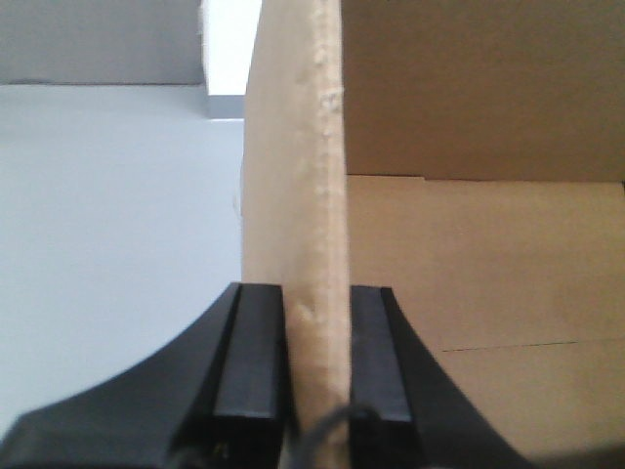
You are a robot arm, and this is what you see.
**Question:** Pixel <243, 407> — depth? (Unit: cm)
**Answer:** 7.4

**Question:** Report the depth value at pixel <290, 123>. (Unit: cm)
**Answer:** 11.6

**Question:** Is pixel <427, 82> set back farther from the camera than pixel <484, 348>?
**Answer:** Nope

